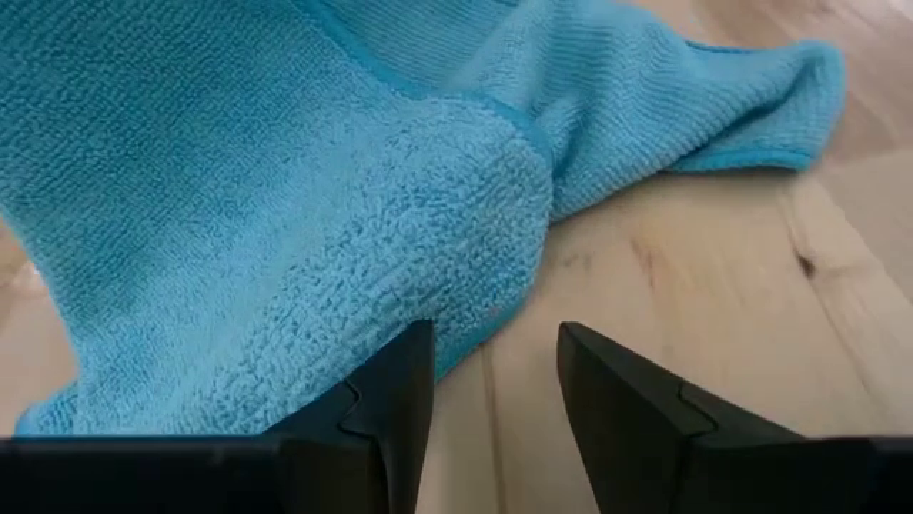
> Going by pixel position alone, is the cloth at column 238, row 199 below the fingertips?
No.
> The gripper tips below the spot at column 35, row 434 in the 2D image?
No.
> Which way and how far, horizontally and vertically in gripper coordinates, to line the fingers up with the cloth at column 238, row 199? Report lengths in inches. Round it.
You'd move 3 in to the left and 1 in up.
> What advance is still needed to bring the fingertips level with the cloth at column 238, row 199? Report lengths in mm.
The cloth at column 238, row 199: 51 mm.
